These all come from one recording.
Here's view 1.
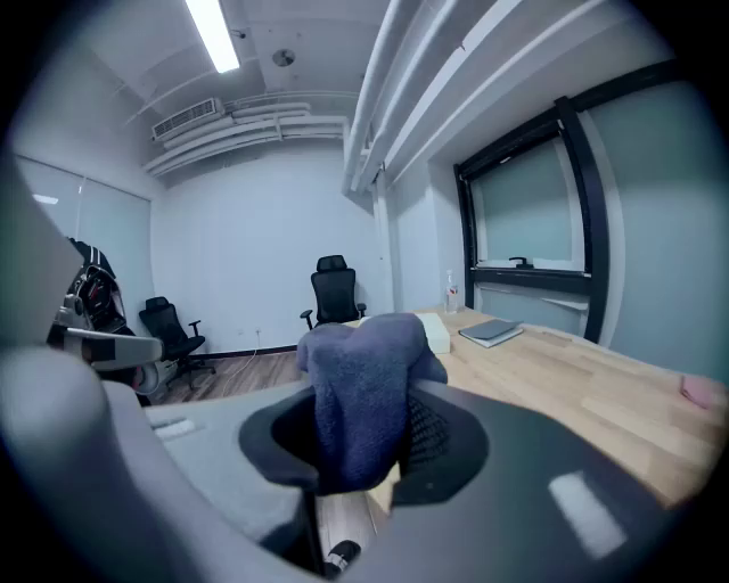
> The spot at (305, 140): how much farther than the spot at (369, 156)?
0.53 m
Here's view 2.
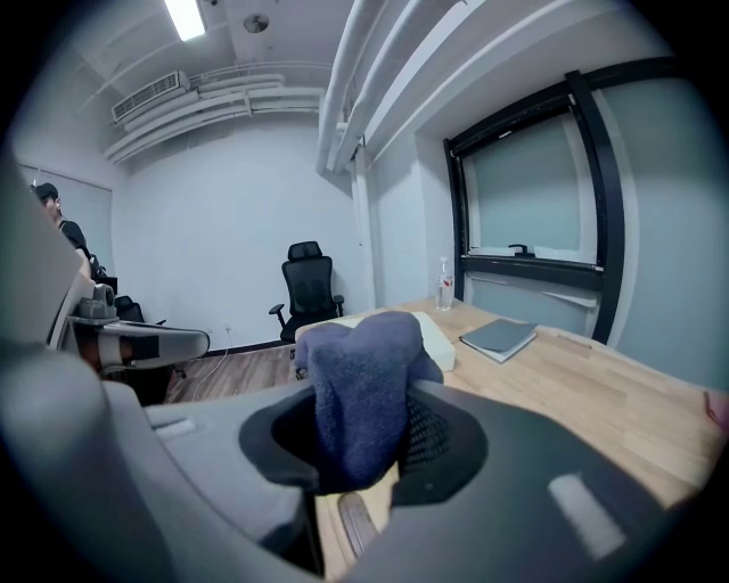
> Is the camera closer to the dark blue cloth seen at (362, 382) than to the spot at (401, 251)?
Yes
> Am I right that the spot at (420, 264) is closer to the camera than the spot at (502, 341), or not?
No
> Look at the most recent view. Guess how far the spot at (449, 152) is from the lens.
0.95 m
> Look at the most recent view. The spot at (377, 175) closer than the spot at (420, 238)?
No
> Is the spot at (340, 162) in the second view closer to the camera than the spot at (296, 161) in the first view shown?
Yes
